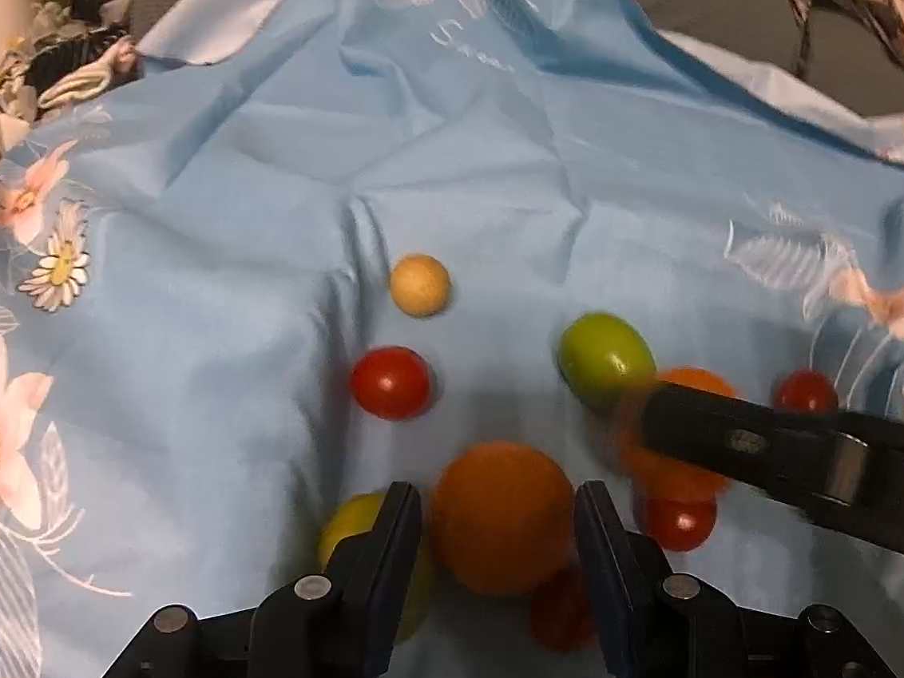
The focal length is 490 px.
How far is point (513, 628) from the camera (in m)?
0.142
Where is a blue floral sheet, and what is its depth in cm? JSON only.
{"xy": [116, 424], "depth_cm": 14.6}
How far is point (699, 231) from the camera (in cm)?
23.5
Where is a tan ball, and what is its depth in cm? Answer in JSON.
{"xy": [418, 279], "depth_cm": 19.4}
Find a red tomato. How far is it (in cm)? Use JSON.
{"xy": [392, 377], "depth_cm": 16.6}
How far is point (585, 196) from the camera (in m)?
0.231
